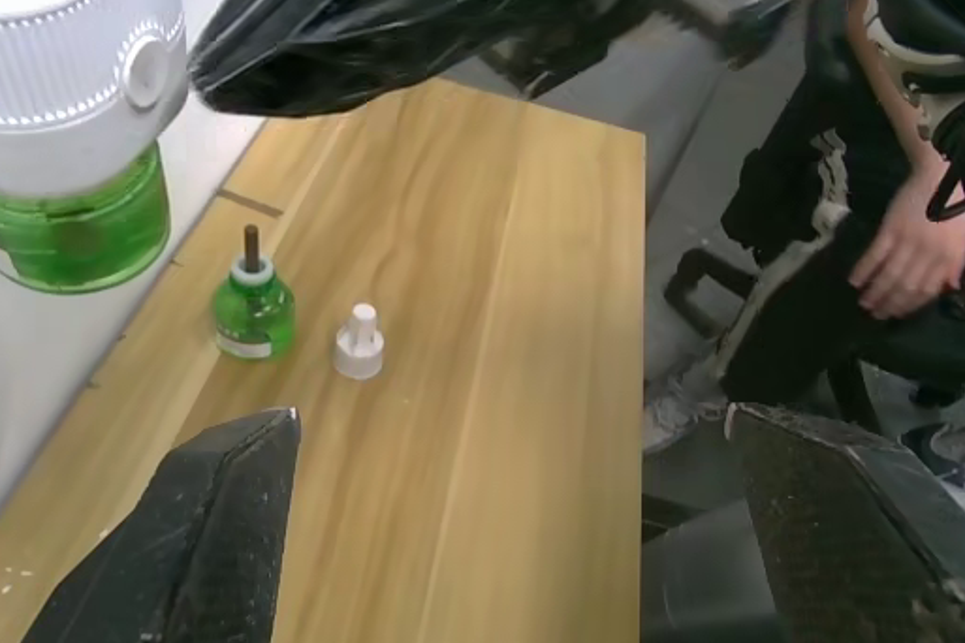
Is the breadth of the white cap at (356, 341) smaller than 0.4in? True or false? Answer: False
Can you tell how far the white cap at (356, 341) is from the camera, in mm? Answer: 390mm
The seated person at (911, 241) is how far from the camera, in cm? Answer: 78.9cm
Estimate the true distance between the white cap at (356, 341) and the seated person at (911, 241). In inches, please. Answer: 26.9in
